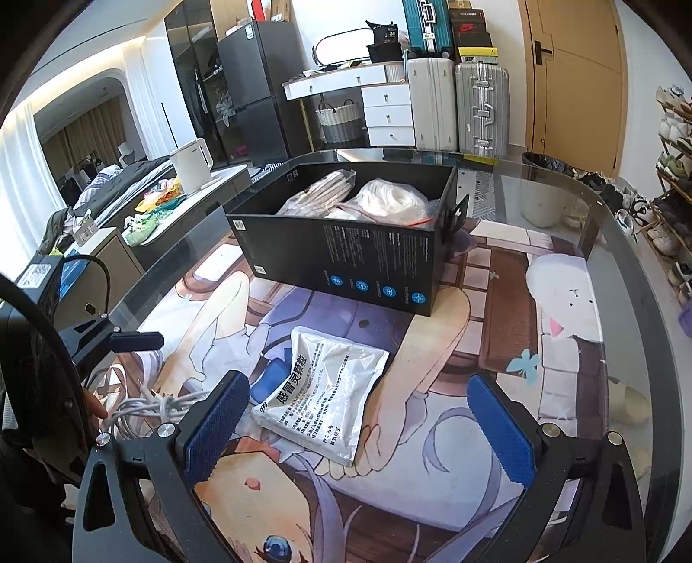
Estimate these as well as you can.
the spot at pixel (284,186) depth (from camera) (m) ... 0.261
the spot at pixel (297,136) z-depth (m) ... 1.967
distance between the spot at pixel (297,136) and the spot at pixel (284,186) (m) ... 2.202
the spot at pixel (379,213)–the spot at pixel (230,163) distance (m) ... 3.011
d_depth(the spot at pixel (265,125), the spot at pixel (137,376)) (m) ... 1.658
